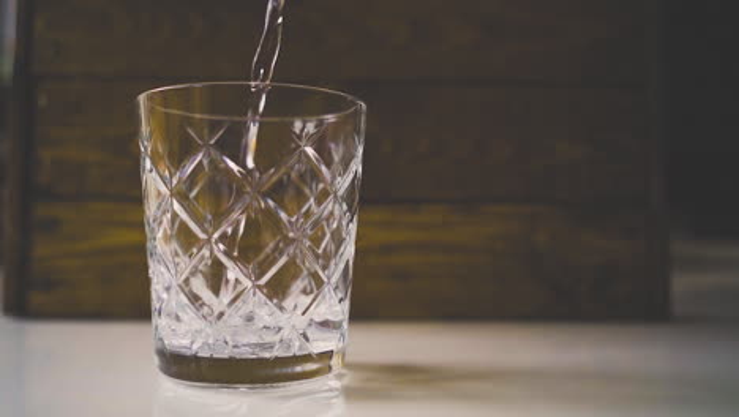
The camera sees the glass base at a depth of 55.9 cm.
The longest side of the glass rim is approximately 8.6 cm.
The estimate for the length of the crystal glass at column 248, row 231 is 10.9 cm.
